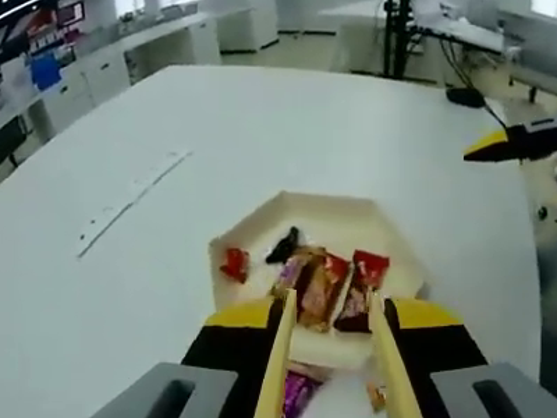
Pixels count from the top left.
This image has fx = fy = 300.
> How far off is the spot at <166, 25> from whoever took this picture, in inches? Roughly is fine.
approximately 113 in
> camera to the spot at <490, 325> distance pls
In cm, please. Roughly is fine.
approximately 22 cm
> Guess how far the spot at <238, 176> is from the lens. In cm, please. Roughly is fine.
approximately 46 cm
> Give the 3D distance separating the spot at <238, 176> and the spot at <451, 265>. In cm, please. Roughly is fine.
approximately 33 cm
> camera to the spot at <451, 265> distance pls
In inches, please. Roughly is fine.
approximately 11 in
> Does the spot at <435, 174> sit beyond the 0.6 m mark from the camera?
no
